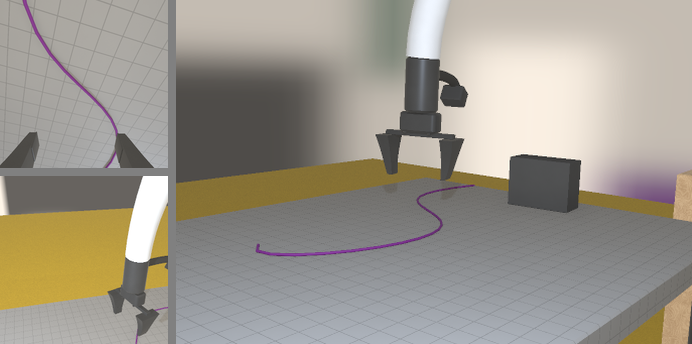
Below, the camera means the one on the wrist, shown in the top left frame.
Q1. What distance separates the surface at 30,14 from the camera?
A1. About 12.4 cm.

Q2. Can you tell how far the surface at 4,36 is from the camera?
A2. About 13.4 cm.

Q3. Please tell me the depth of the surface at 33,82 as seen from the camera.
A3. About 15.8 cm.

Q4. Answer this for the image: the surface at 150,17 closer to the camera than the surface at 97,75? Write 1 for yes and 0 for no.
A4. 1

